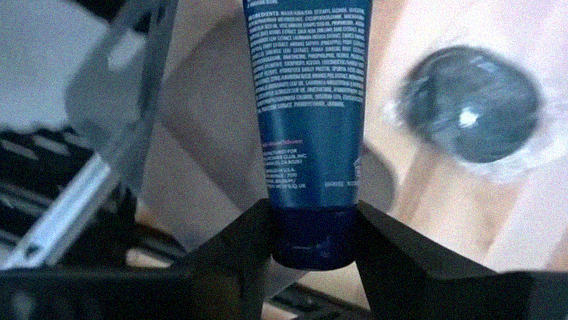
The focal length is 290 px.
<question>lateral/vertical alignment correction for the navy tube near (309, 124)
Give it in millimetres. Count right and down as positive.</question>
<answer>[-3, -37]</answer>
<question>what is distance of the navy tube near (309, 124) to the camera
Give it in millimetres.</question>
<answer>81</answer>
